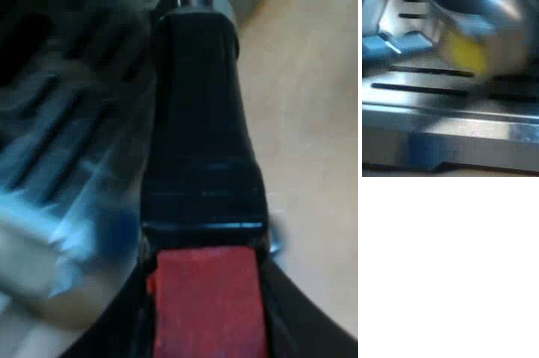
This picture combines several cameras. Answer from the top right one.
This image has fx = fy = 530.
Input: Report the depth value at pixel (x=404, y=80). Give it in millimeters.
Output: 348 mm.
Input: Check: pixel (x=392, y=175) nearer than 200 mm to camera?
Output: No.
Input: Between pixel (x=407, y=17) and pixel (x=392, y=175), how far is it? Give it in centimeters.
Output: 11.4 cm.
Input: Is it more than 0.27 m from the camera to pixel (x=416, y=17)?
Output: Yes.
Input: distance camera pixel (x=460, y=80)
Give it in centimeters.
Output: 34.1 cm.
